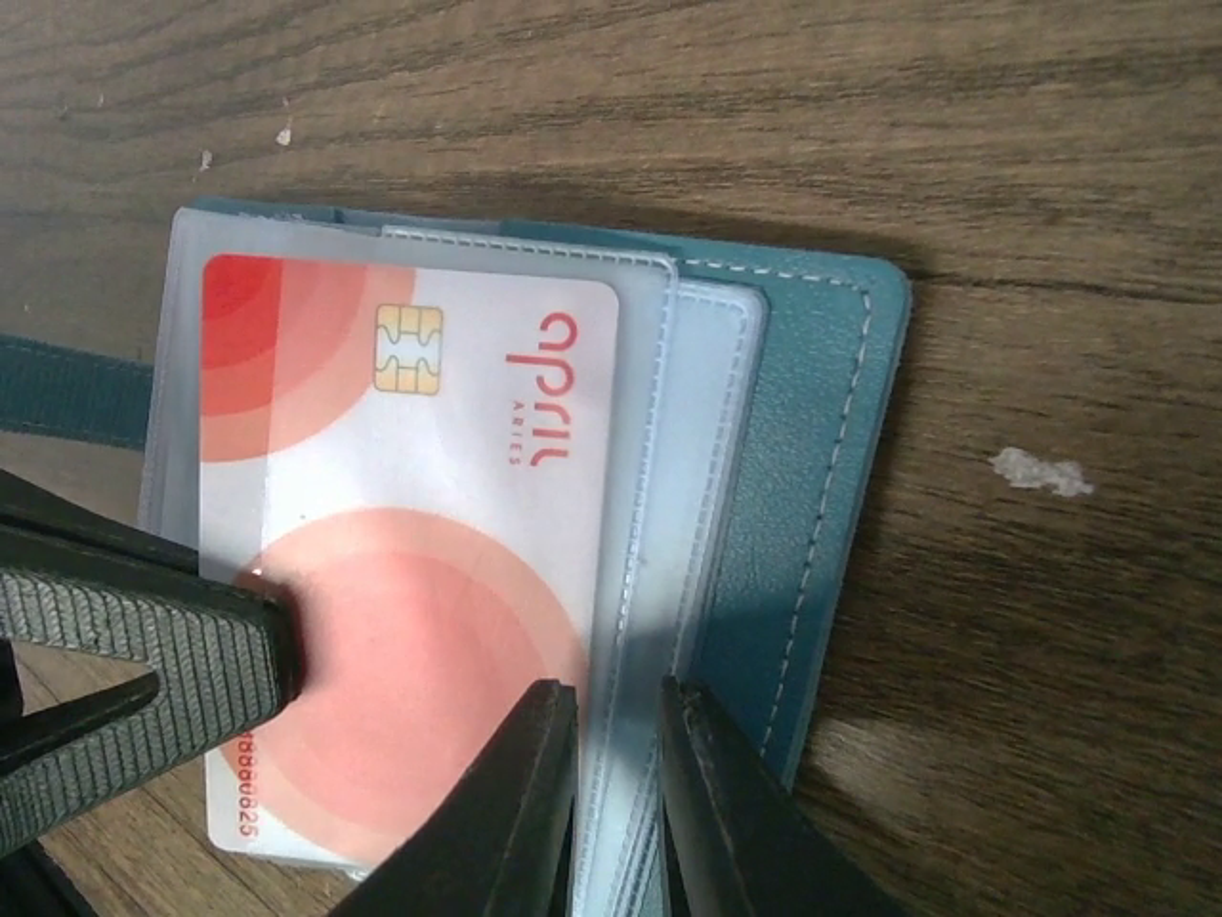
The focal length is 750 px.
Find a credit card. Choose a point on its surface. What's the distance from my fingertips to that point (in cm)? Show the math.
Where the fingertips would meet: at (619, 727), depth ≈ 9.5 cm
Credit card: at (405, 421), depth ≈ 9.7 cm
Forward = object depth - fingertip depth = 9.7 - 9.5 = 0.2 cm
Right of the fingertips ≈ -2.8 cm
Down from the fingertips ≈ -3.9 cm
Straight-line distance = sqrt(forward^2 + right^2 + down^2) = sqrt(0.2^2 + (-2.8)^2 + (-3.9)^2) = 4.8 cm
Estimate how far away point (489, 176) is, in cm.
12.6
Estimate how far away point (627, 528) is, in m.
0.094
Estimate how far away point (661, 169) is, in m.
0.107
